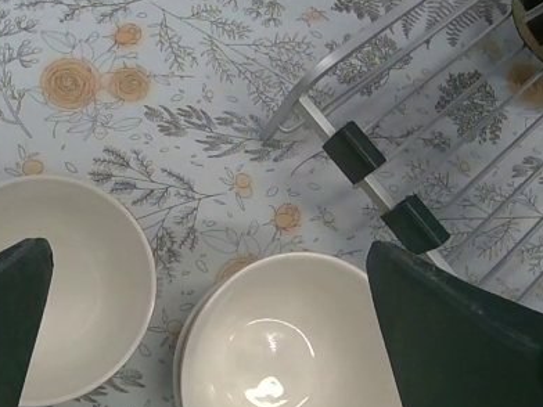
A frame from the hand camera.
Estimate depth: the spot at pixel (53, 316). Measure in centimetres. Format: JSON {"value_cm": 32}
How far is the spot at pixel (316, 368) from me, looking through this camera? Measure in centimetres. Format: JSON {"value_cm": 31}
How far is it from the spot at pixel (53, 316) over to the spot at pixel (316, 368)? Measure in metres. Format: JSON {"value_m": 0.16}
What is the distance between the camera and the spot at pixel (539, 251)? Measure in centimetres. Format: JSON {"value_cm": 41}
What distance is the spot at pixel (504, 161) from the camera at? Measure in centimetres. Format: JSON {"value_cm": 43}
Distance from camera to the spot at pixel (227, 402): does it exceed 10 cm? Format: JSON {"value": true}
